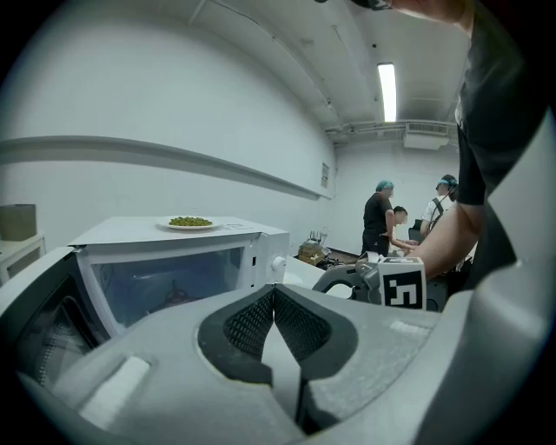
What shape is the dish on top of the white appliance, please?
The dish is round.
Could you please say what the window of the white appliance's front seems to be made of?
It seems to be made of clear glass or plastic.
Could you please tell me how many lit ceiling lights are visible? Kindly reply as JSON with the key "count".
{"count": 1}
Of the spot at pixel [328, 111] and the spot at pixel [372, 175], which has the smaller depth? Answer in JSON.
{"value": "spot at pixel [328, 111]"}
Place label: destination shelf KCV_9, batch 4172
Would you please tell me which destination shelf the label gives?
Shelf KCV_9
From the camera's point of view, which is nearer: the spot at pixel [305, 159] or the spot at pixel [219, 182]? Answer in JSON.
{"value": "spot at pixel [219, 182]"}
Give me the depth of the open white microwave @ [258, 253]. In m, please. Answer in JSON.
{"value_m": 0.31}
